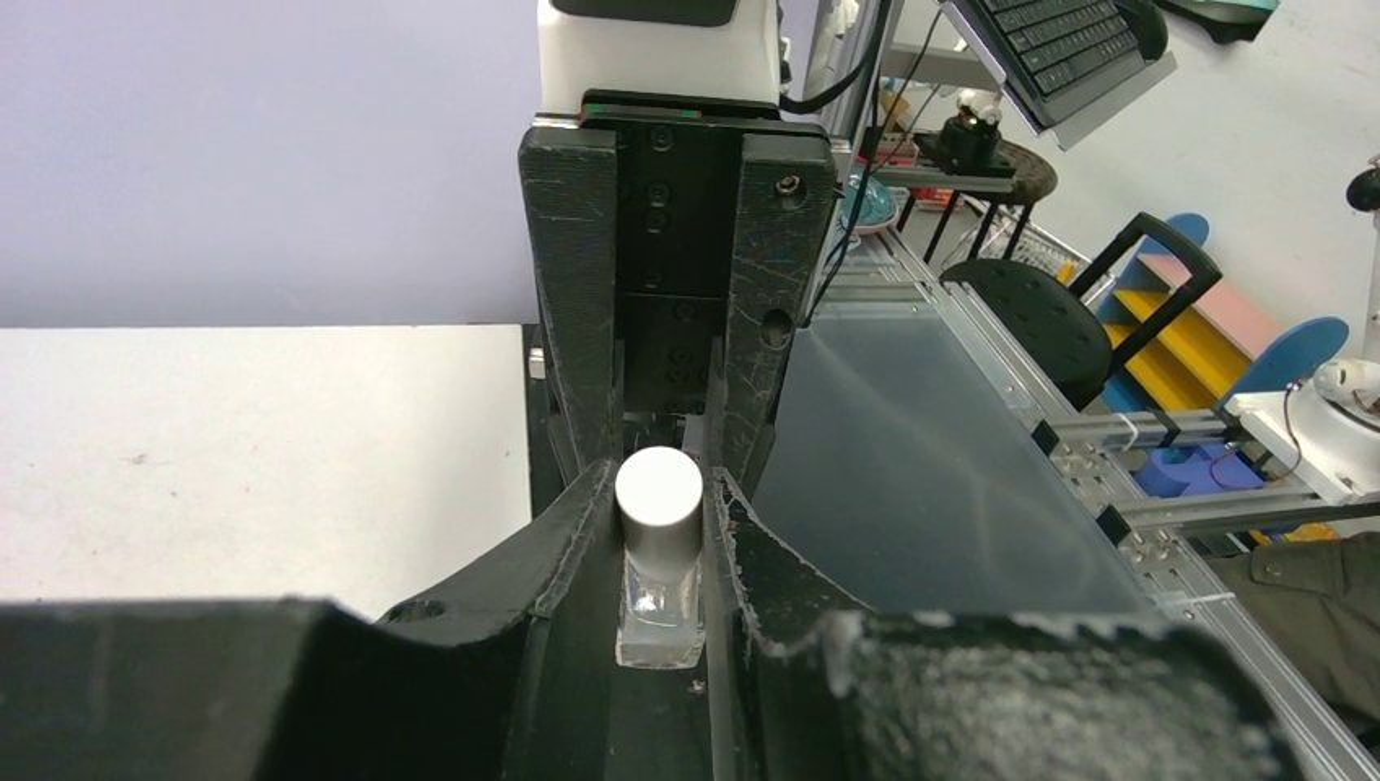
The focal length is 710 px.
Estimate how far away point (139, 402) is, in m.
0.623
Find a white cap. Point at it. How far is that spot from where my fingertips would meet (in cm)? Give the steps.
Where the fingertips would meet: pixel (661, 479), depth ≈ 14.9 cm
White cap: pixel (658, 484), depth ≈ 12.5 cm
Ahead = object depth − fingertip depth = 12.5 − 14.9 = -2.4 cm
Right of the fingertips ≈ 0.0 cm
Down from the fingertips ≈ -0.2 cm
Distance = √(ahead² + right² + down²) = √((-2.4)² + 0.0² + (-0.2)²) = 2.4 cm
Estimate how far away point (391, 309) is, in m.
0.797
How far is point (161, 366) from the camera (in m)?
0.660
